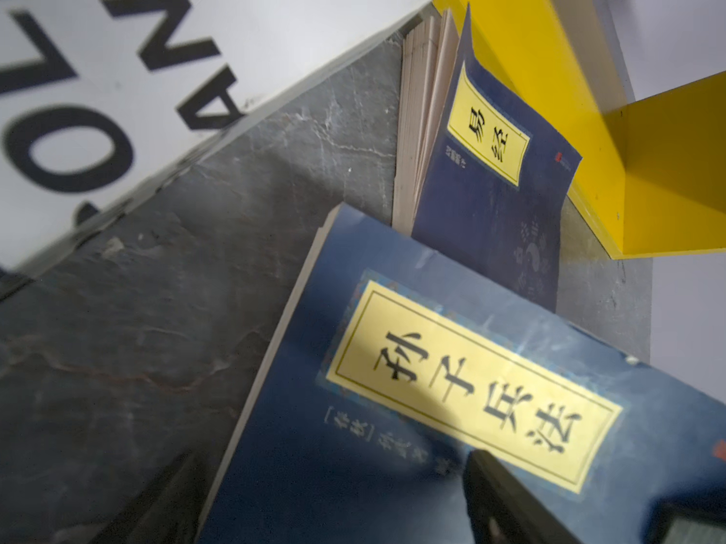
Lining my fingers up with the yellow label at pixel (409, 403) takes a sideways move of 2.6cm to the right.
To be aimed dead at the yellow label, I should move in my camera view up.
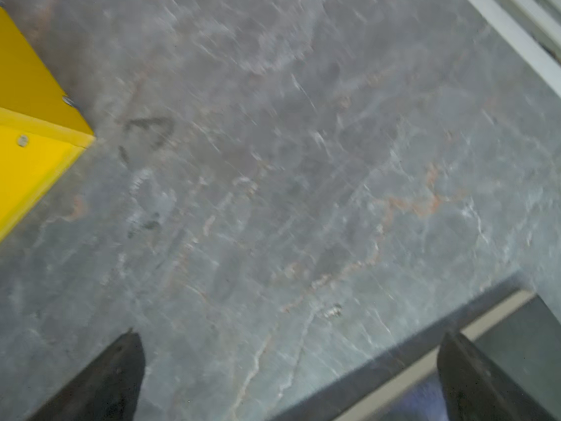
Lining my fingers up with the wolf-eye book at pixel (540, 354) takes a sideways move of 13.2cm to the right.
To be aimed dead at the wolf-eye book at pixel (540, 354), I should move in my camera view down.
